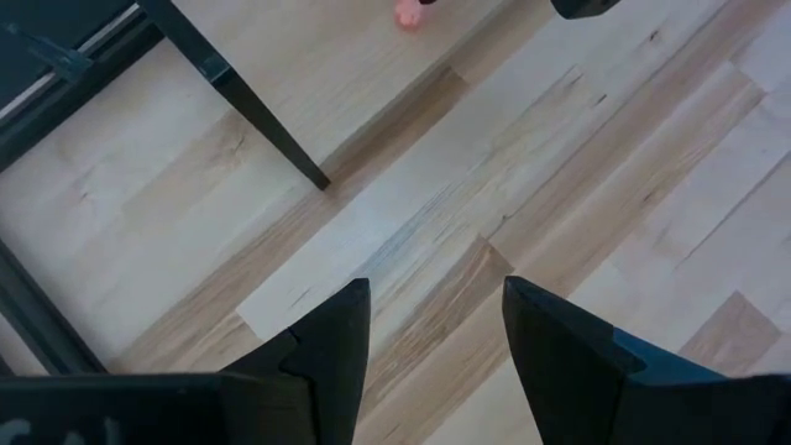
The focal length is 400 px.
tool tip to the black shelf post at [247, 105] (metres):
0.14
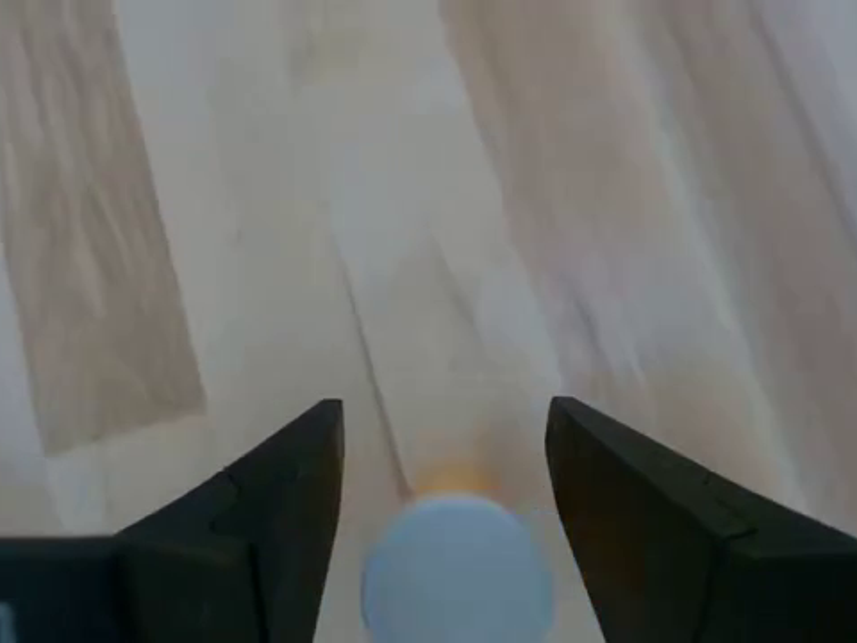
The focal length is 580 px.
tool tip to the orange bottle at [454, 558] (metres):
0.03
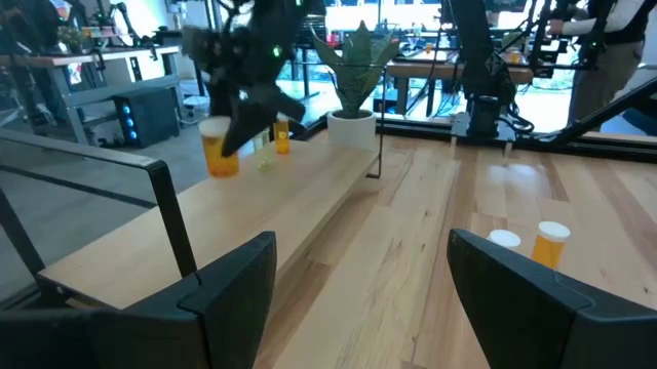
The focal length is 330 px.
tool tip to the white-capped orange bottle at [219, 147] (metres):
0.33
